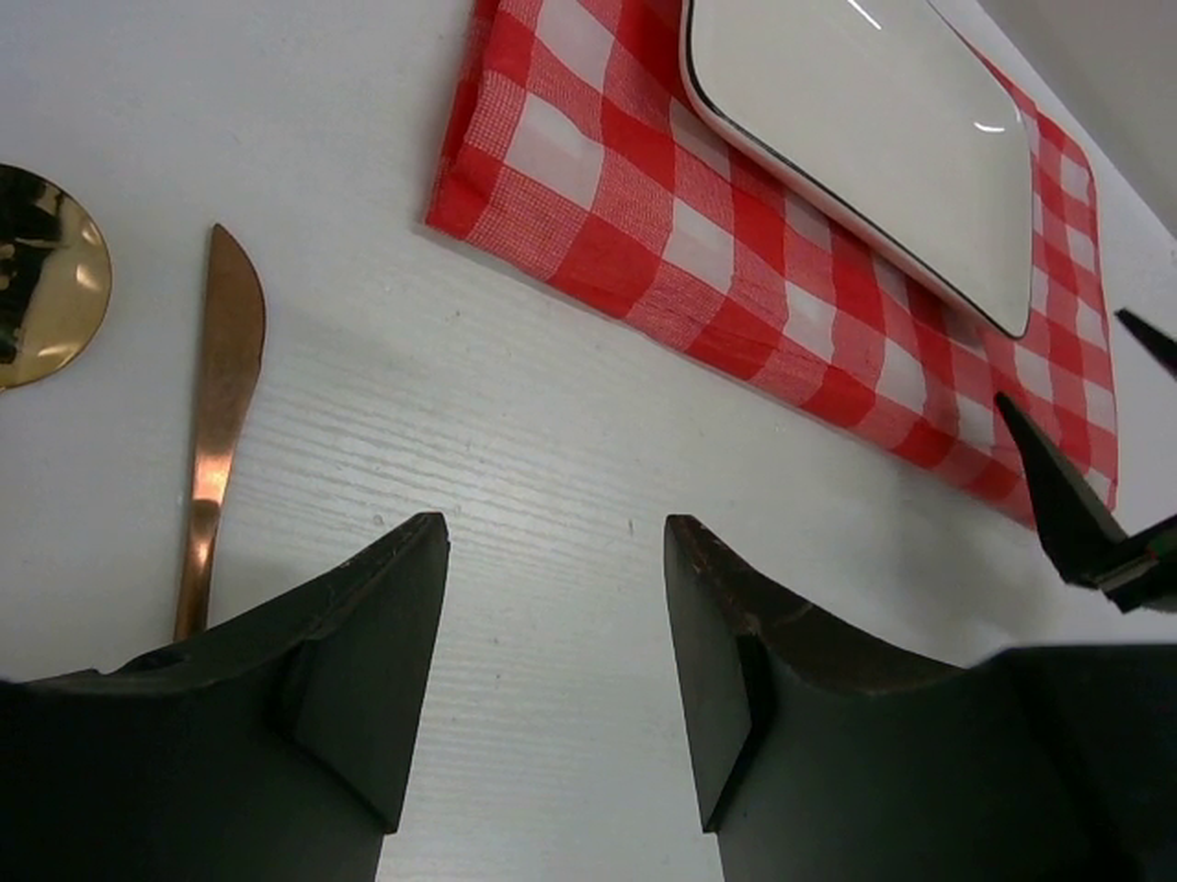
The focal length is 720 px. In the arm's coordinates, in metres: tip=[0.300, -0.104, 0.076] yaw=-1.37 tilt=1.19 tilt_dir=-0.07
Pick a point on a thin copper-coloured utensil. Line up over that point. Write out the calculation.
Thin copper-coloured utensil: pixel (234, 304)
Spot straight below the gripper: (430, 552)
Offset right in the picture ≈ -0.059 m
Offset up in the picture ≈ 0.061 m
Picture right, in the arm's axes = (cos(yaw), sin(yaw)) = (cos(-1.37), sin(-1.37)) = (0.199, -0.980)
Picture up, in the arm's axes = (-sin(yaw), cos(yaw)) = (0.980, 0.199)
Move = offset right × picture right + offset up × picture up = -0.059 × (0.199, -0.980) + 0.061 × (0.980, 0.199) = (0.048, 0.070) m
Target = tip + move = (0.300, -0.104) + (0.048, 0.070) = (0.348, -0.034) m
Length of the move = √(0.048² + 0.070²) = 0.085 m
Lined up to begin with (within 0.02 m)? 0.085 ≥ 0.02, so no
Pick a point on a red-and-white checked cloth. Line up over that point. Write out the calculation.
Red-and-white checked cloth: pixel (582, 173)
Spot straight below the gripper: (430, 552)
Offset right in the picture ≈ 0.034 m
Offset up in the picture ≈ 0.120 m
Picture right, in the arm's axes = (cos(yaw), sin(yaw)) = (cos(-1.37), sin(-1.37)) = (0.199, -0.980)
Picture up, in the arm's axes = (-sin(yaw), cos(yaw)) = (0.980, 0.199)
Move = offset right × picture right + offset up × picture up = 0.034 × (0.199, -0.980) + 0.120 × (0.980, 0.199) = (0.124, -0.009) m
Target = tip + move = (0.300, -0.104) + (0.124, -0.009) = (0.424, -0.113) m
Length of the move = √(0.124² + (-0.009)²) = 0.124 m
Lined up to begin with (within 0.02 m)? 0.124 ≥ 0.02, so no
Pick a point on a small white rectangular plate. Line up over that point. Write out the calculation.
Small white rectangular plate: pixel (859, 100)
Spot straight below the gripper: (430, 552)
Offset right in the picture ≈ 0.186 m
Offset up in the picture ≈ 0.213 m
Picture right, in the arm's axes = (cos(yaw), sin(yaw)) = (cos(-1.37), sin(-1.37)) = (0.199, -0.980)
Picture up, in the arm's axes = (-sin(yaw), cos(yaw)) = (0.980, 0.199)
Move = offset right × picture right + offset up × picture up = 0.186 × (0.199, -0.980) + 0.213 × (0.980, 0.199) = (0.246, -0.140) m
Target = tip + move = (0.300, -0.104) + (0.246, -0.140) = (0.546, -0.244) m
Length of the move = √(0.246² + (-0.140)²) = 0.283 m
Lined up to begin with (within 0.02 m)? 0.283 ≥ 0.02, so no
